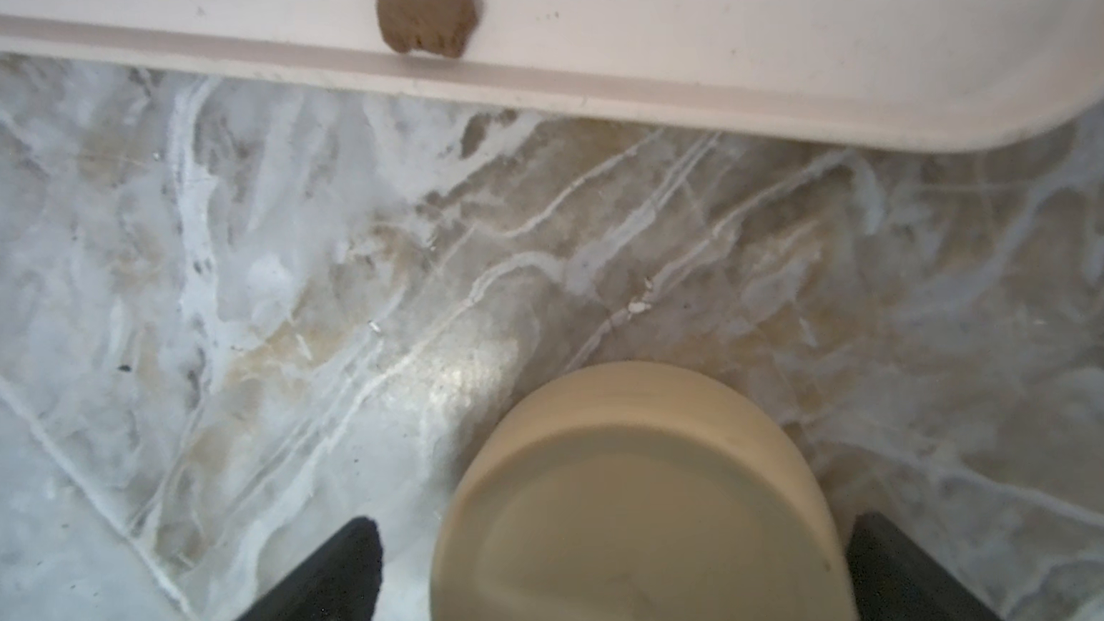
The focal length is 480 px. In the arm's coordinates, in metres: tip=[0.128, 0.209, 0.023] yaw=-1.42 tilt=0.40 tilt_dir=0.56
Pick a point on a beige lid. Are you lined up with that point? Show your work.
Beige lid: at (647, 585)
Where the gripper would land: (619, 541)
Error right in the image ~ 0.006 m
Error up in the image ~ -0.004 m
Image right, in the arm's axes = (cos(yaw), sin(yaw)) = (cos(-1.42), sin(-1.42)) = (0.150, -0.989)
Image up, in the arm's axes = (-sin(yaw), cos(yaw)) = (0.989, 0.150)
Move = error right * image right + error up * image up = 0.006 * (0.150, -0.989) + (-0.004) * (0.989, 0.150) = (-0.003, -0.007) m
Goal = tip + move = (0.128, 0.209) + (-0.003, -0.007) = (0.125, 0.202) m
Length of the move = sqrt((-0.003)**2 + (-0.007)**2) = 0.008 m
Lined up (within 0.02 m)? 0.008 < 0.02, so yes
